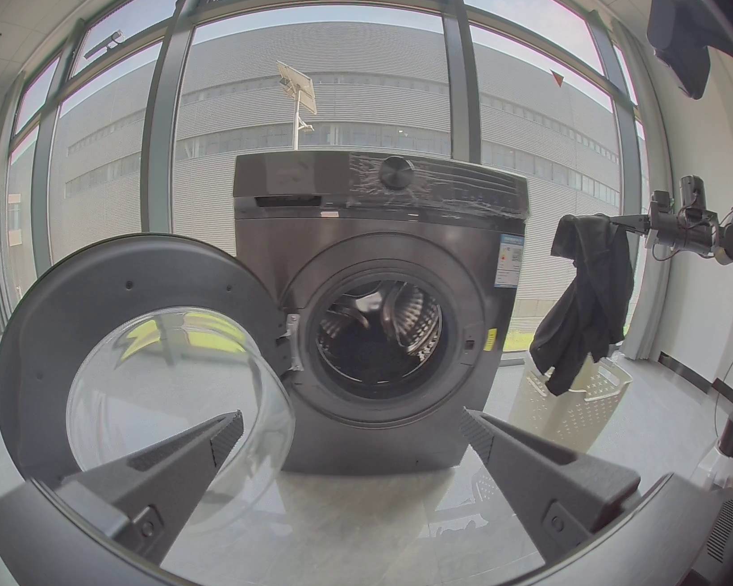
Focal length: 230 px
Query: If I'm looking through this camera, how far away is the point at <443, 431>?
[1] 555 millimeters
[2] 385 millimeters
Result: 1
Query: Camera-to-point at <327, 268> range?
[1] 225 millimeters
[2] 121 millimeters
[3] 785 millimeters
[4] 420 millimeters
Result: 4
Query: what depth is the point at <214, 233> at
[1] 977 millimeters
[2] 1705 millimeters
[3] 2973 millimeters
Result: 1
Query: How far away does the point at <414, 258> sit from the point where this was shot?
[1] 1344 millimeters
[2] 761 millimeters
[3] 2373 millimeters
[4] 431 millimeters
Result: 4
